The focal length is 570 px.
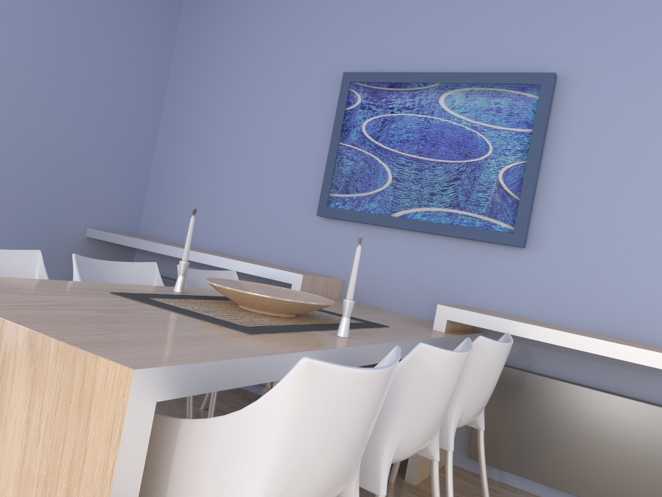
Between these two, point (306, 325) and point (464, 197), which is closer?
point (306, 325)

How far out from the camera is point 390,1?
3510 millimetres

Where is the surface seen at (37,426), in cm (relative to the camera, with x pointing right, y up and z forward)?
(-58, -35, 112)

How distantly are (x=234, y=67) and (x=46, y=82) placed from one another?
1.23 m

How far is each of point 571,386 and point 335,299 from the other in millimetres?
1329

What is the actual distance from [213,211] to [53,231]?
1044 mm

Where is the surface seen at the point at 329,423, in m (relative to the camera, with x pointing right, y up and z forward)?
(0.00, -0.34, 1.10)

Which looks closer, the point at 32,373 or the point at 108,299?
the point at 32,373

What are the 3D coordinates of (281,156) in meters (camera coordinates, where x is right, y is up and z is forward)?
(-0.33, 0.61, 3.80)

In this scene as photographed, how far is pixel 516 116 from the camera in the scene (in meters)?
2.99

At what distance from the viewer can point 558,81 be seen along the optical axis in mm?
2971

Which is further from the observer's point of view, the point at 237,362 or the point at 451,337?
the point at 451,337

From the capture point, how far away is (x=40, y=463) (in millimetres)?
1110

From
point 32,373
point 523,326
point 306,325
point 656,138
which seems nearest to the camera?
point 32,373

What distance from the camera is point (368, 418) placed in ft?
3.97

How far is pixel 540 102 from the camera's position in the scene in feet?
9.62

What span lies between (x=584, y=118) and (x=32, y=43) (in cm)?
319

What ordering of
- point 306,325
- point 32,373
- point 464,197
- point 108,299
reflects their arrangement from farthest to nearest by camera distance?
1. point 464,197
2. point 306,325
3. point 108,299
4. point 32,373

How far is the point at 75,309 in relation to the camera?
1489 millimetres

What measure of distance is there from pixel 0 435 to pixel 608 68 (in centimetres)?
295

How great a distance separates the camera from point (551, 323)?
285 centimetres

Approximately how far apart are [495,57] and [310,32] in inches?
50.1

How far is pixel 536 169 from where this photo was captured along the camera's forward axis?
291 centimetres
